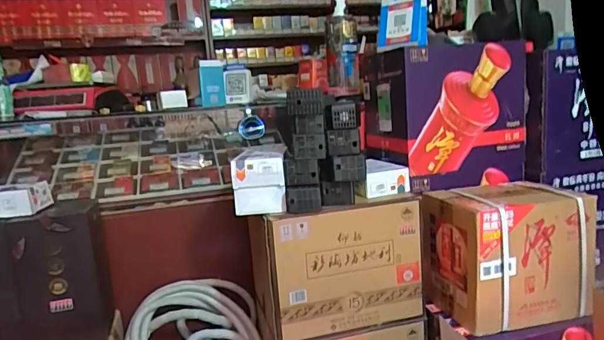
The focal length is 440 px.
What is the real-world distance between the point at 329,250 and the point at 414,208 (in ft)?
0.755

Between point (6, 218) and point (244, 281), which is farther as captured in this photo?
point (244, 281)

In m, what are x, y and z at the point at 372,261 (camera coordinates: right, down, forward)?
(0.170, 0.220, 1.051)

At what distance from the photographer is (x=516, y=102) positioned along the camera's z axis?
1151 millimetres

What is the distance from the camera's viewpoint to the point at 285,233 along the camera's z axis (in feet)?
3.243

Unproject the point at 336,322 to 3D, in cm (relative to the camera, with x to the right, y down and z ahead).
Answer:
(8.3, 36.8, 105.4)

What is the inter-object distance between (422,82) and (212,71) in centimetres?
62.9

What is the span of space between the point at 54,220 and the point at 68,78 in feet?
1.566

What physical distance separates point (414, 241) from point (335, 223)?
204 mm

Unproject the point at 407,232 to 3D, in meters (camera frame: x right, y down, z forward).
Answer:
(0.253, 0.149, 1.047)

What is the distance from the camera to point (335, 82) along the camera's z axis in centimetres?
150.8

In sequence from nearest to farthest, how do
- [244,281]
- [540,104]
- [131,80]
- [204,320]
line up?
[540,104] → [204,320] → [244,281] → [131,80]

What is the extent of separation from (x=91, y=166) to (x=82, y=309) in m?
0.463

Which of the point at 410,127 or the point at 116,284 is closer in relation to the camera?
the point at 410,127

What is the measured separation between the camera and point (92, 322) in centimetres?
111.7

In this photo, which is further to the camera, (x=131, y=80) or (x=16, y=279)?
(x=131, y=80)

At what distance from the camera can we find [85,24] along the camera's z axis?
201.1 centimetres

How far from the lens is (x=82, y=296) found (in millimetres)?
1097

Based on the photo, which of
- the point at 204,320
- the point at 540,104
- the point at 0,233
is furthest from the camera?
the point at 204,320

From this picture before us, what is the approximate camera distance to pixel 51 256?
3.456ft

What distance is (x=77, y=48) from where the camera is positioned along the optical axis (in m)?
2.081

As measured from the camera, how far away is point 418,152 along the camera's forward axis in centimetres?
111.9

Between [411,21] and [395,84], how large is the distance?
0.221m
